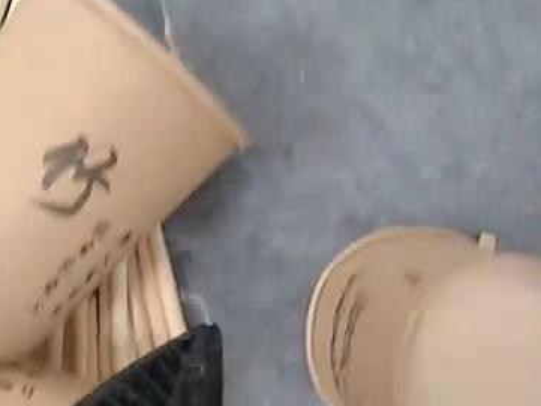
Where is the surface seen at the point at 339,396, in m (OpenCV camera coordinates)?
(0.022, 0.060, 0.208)

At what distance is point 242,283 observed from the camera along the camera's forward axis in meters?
0.236

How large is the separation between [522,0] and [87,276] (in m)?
0.182

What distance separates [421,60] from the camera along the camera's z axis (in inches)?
9.66

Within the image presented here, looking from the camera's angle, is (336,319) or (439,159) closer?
(336,319)

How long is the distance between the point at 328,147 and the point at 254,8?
0.181 feet

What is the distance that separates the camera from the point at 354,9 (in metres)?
0.244

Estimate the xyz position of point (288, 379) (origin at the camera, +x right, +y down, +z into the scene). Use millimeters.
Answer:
(6, 63, 236)

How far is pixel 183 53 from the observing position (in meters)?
0.238

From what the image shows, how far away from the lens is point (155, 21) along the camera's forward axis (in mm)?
238

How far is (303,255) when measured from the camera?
239 millimetres

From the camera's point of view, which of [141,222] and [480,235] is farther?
[480,235]

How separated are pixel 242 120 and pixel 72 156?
0.279 ft

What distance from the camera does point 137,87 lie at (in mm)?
163

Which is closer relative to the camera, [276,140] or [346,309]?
[346,309]

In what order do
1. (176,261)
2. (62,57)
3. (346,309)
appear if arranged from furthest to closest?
(176,261), (346,309), (62,57)

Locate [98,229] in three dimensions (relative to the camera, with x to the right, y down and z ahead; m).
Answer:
(-0.044, 0.007, 0.174)

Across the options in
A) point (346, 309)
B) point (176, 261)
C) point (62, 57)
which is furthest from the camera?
point (176, 261)

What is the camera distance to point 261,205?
0.782ft

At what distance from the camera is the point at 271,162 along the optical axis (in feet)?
0.785

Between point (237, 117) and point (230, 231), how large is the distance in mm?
40

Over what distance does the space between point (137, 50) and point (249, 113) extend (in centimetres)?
8.2
